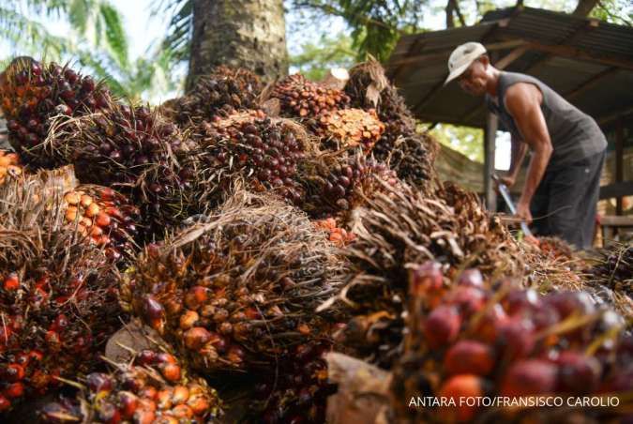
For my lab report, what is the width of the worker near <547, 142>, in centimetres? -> The worker near <547, 142>: about 50.3 cm.
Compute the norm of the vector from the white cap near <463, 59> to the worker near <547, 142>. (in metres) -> roughly 0.517 m
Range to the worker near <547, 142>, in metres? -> Close to 2.762 m.
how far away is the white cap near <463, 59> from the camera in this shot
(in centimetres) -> It's about 283.1 cm away.
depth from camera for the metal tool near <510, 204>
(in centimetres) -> Close to 294.3 cm.
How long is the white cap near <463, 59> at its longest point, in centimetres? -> 23.5 cm or so.
